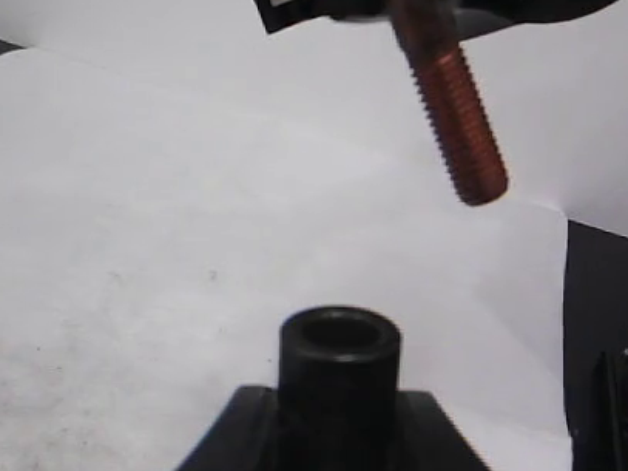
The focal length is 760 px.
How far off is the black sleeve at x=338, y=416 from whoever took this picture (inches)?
4.1 in
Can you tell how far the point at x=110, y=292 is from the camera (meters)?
0.491 m
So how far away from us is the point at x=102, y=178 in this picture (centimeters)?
62.4 cm
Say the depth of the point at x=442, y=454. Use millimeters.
94 mm
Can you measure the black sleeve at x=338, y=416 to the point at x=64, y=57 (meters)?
0.814 m
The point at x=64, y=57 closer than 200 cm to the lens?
Yes
